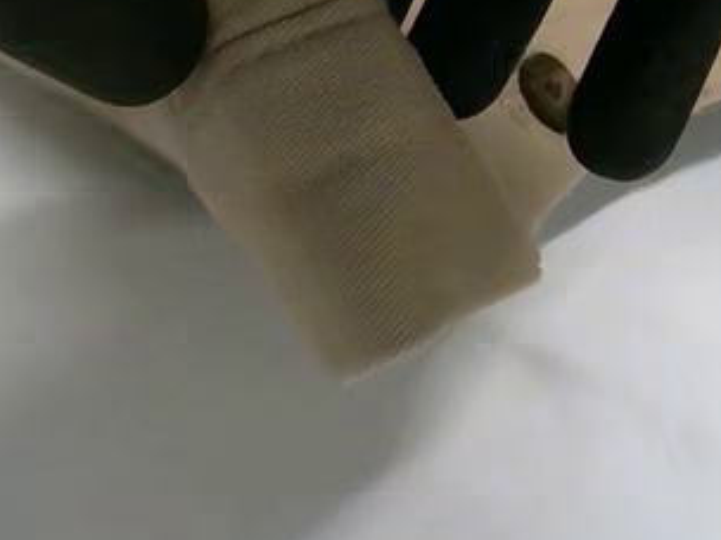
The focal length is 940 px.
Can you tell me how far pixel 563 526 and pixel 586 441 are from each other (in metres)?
0.023

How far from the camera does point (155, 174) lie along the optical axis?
0.185 meters

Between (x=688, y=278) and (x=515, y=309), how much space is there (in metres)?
0.075

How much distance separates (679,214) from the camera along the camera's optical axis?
0.293m

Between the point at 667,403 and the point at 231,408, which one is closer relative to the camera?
the point at 231,408

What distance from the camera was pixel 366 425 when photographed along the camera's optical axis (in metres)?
0.181

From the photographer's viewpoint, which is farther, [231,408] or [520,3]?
[231,408]

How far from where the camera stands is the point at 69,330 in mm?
160

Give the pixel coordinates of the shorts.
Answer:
(340, 178)

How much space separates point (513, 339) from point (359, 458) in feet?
0.185

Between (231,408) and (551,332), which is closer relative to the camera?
(231,408)

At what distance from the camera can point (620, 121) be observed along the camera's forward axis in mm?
126

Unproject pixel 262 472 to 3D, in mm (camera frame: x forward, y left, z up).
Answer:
(164, 17, -34)

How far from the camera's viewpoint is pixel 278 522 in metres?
0.161

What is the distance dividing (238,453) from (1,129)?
0.247 feet

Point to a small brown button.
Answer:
(546, 91)

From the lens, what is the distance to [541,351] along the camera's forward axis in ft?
0.718

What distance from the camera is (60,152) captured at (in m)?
0.177

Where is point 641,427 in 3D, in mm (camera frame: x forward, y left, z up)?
(221, -64, -35)
